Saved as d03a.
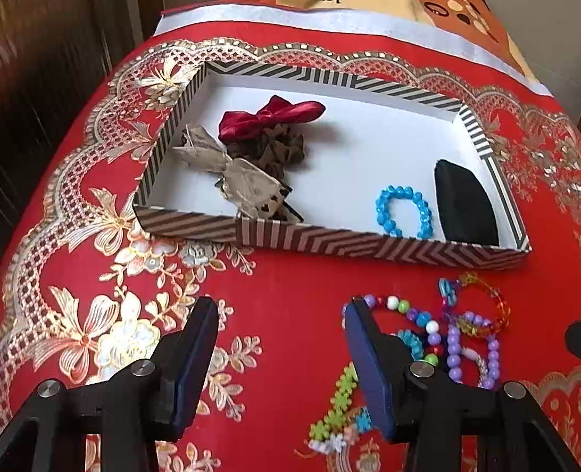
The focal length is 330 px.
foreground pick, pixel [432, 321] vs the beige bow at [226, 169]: pixel [432, 321]
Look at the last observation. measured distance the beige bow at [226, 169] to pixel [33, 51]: 40cm
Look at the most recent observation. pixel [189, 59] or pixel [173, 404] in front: pixel [173, 404]
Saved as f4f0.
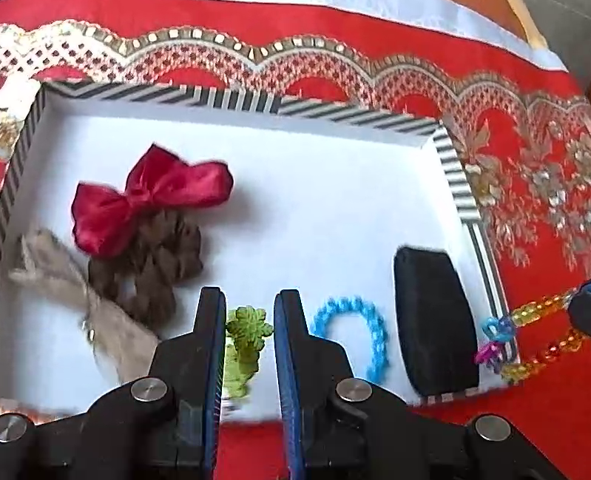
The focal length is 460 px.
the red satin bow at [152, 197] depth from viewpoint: 27cm
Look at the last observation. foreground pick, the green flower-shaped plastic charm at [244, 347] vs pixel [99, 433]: pixel [99, 433]
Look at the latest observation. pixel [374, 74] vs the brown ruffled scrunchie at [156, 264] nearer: the brown ruffled scrunchie at [156, 264]
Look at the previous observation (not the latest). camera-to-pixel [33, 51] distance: 31cm
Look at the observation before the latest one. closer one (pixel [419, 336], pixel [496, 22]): pixel [419, 336]
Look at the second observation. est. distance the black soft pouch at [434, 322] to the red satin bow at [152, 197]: 20cm
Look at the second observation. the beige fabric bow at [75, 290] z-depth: 23cm
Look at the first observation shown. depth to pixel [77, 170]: 28cm
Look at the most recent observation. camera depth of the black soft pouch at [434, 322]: 29cm
